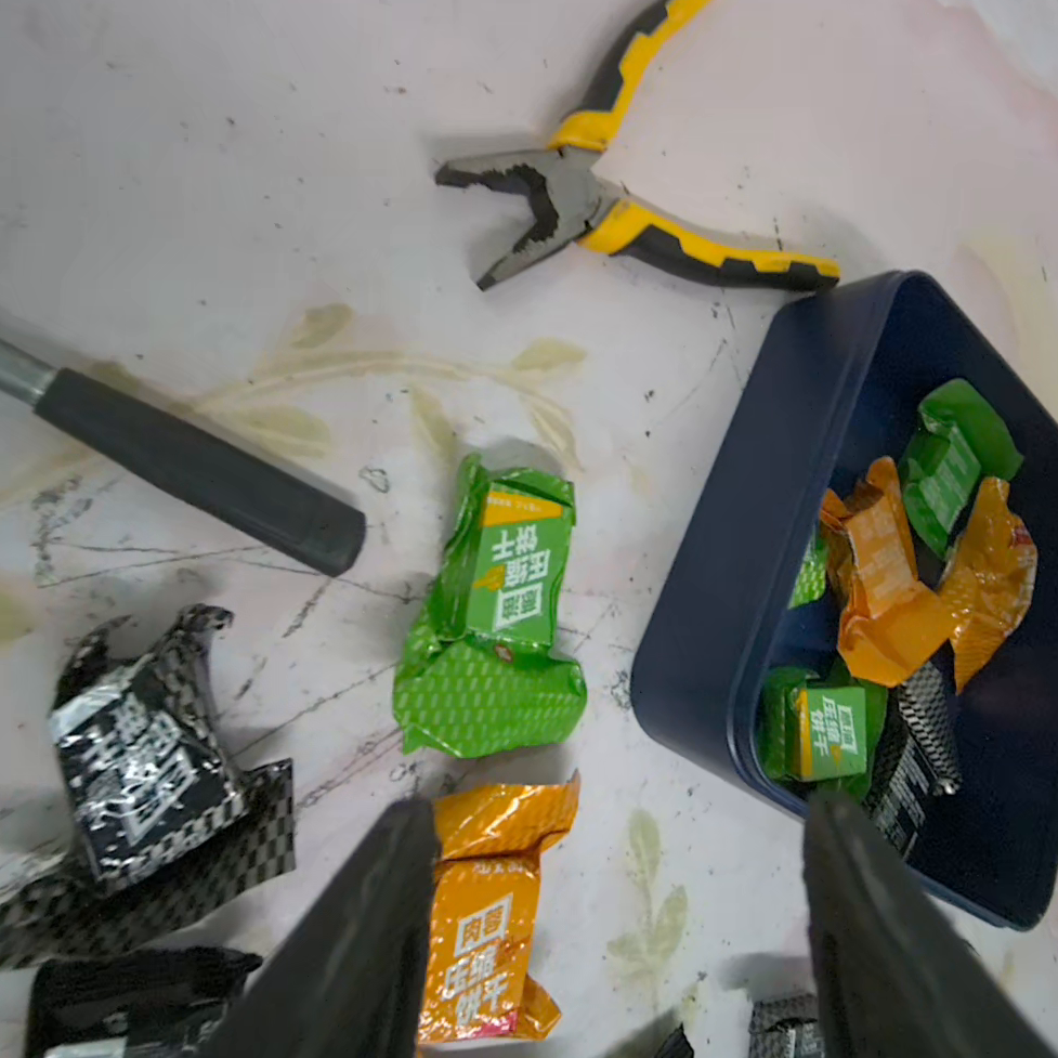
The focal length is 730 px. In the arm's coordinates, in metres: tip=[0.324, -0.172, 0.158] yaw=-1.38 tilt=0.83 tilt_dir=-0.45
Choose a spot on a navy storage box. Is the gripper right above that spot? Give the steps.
Navy storage box: pixel (869, 343)
Spot straight below the gripper: (357, 688)
Error right in the image ~ 0.150 m
Error up in the image ~ 0.102 m
Image right, in the arm's axes = (cos(yaw), sin(yaw)) = (cos(-1.38), sin(-1.38)) = (0.190, -0.982)
Image up, in the arm's axes = (-sin(yaw), cos(yaw)) = (0.982, 0.190)
Move = error right * image right + error up * image up = 0.150 * (0.190, -0.982) + 0.102 * (0.982, 0.190) = (0.129, -0.128) m
New position = tip + move = (0.324, -0.172) + (0.129, -0.128) = (0.453, -0.300) m
Distance to move = sqrt(0.129**2 + (-0.128)**2) = 0.182 m
Lined up (within 0.02 m)? 0.182 >= 0.02, so no
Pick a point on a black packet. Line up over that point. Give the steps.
Black packet: pixel (125, 1016)
Spot straight below the gripper: (357, 688)
Error right in the image ~ -0.050 m
Error up in the image ~ -0.061 m
Image right, in the arm's axes = (cos(yaw), sin(yaw)) = (cos(-1.38), sin(-1.38)) = (0.190, -0.982)
Image up, in the arm's axes = (-sin(yaw), cos(yaw)) = (0.982, 0.190)
Move = error right * image right + error up * image up = -0.050 * (0.190, -0.982) + (-0.061) * (0.982, 0.190) = (-0.069, 0.038) m
New position = tip + move = (0.324, -0.172) + (-0.069, 0.038) = (0.255, -0.134) m
Distance to move = sqrt((-0.069)**2 + 0.038**2) = 0.079 m
Already lined up (within 0.02 m)? 0.079 >= 0.02, so no
